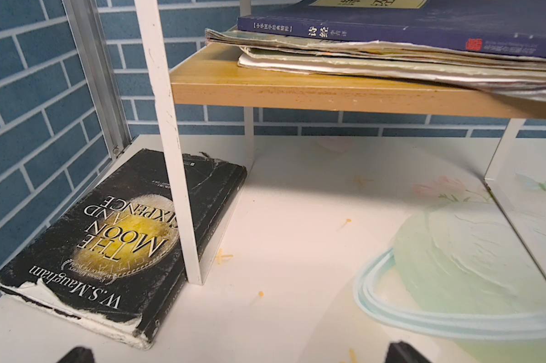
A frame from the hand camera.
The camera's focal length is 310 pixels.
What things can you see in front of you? Books, papers, a small shelf, brick-patterned wall
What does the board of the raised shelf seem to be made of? Wood
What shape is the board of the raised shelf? It looks like a flat rectangular board.
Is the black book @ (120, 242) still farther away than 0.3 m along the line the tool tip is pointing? No
